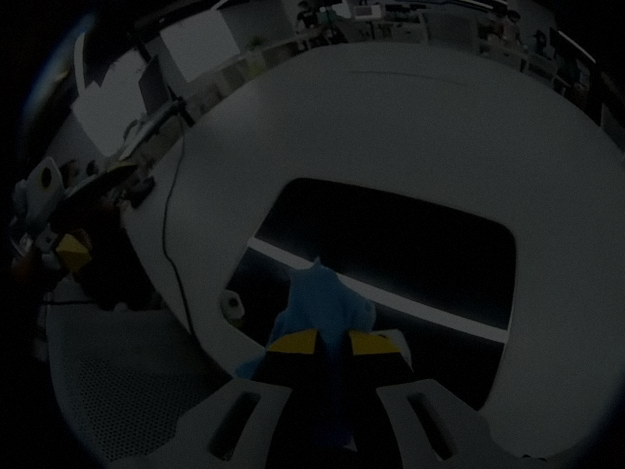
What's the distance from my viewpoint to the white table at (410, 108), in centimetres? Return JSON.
{"estimate_cm": 24.1}
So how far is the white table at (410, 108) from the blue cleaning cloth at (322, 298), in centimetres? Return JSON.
{"estimate_cm": 29.1}
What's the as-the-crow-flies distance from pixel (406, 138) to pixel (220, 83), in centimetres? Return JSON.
{"estimate_cm": 487.9}
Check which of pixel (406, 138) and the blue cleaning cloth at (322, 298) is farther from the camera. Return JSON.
{"estimate": "pixel (406, 138)"}
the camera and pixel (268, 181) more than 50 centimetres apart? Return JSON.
{"estimate": false}
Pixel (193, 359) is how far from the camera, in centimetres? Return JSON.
{"estimate_cm": 14.3}
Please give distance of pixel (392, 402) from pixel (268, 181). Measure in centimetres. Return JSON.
{"estimate_cm": 23.1}
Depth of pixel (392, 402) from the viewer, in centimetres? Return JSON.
{"estimate_cm": 4.6}
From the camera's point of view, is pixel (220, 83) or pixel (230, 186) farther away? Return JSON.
{"estimate": "pixel (220, 83)"}
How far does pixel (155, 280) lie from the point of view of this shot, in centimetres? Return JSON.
{"estimate_cm": 20.6}
